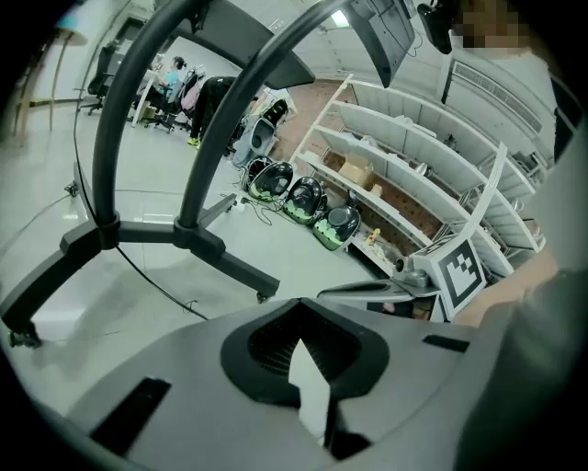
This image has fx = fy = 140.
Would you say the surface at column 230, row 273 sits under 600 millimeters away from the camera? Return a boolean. True
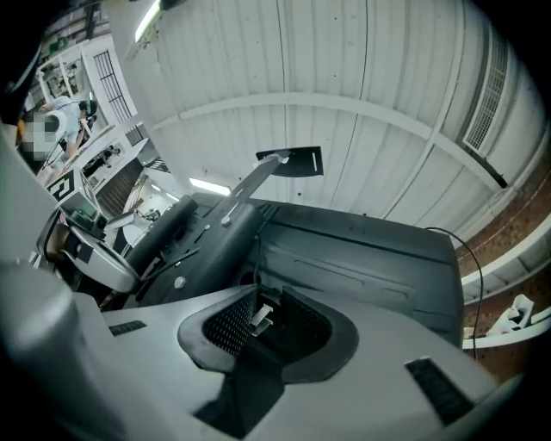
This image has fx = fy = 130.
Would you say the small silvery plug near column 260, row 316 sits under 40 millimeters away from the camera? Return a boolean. False
